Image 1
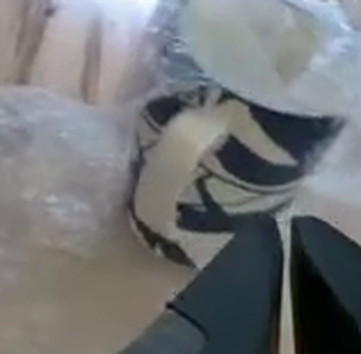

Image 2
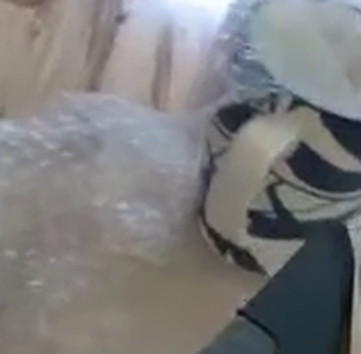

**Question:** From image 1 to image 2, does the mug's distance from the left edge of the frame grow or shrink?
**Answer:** Grow.

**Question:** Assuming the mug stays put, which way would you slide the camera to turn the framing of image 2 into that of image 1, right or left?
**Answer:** Right.

